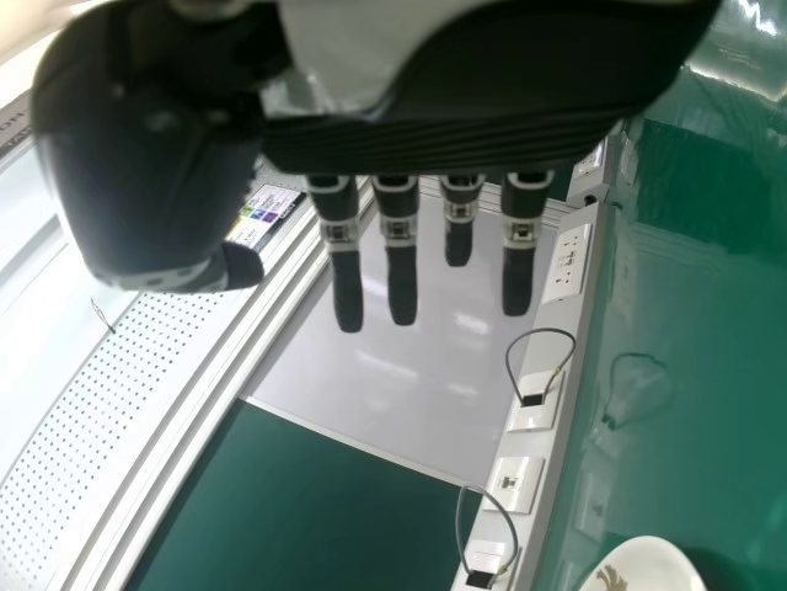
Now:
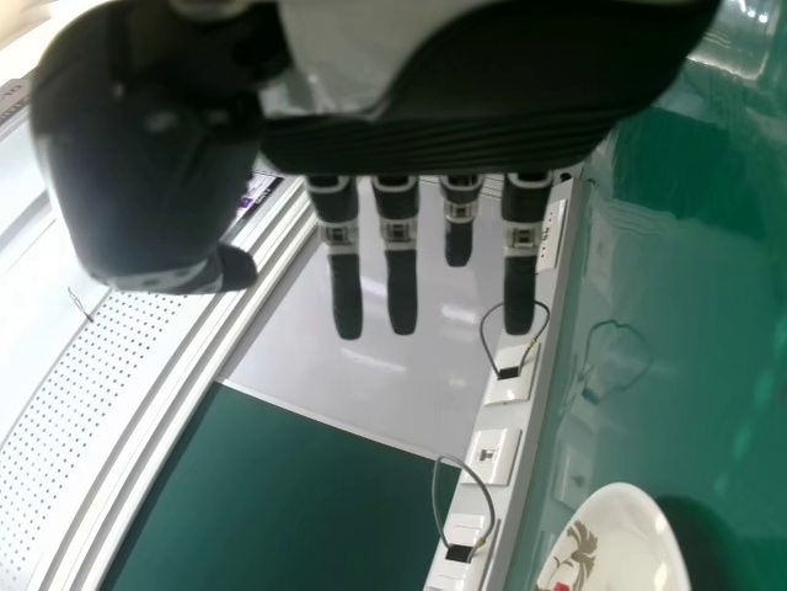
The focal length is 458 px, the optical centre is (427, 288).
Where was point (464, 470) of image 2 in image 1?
[485, 497]
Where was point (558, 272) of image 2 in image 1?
[584, 299]
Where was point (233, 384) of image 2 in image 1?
[255, 402]
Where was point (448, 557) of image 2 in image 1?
[468, 582]
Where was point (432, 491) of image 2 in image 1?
[456, 516]
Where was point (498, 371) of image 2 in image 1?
[522, 397]
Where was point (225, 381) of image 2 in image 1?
[248, 398]
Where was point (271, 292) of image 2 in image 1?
[293, 312]
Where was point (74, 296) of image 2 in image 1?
[97, 307]
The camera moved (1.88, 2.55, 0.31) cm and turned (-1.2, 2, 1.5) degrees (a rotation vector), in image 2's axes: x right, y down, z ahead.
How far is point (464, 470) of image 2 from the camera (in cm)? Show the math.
Match in image 1: (485, 497)
Lens distortion: too large to triangulate
Depth by eye ≈ 69.1 cm
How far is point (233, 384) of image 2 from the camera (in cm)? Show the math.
Match in image 1: (255, 402)
Lens distortion: too large to triangulate
Depth by eye ≈ 81.1 cm
